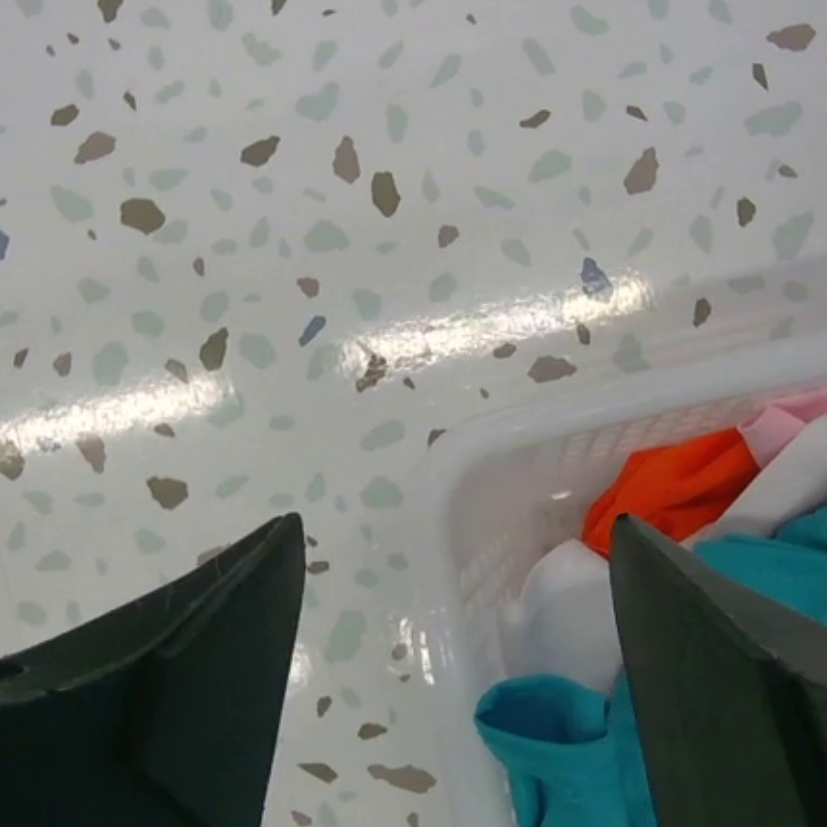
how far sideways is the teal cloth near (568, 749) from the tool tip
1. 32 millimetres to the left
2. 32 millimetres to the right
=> 2
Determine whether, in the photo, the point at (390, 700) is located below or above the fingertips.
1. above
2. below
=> 2
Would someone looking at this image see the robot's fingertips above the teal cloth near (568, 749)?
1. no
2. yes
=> 2
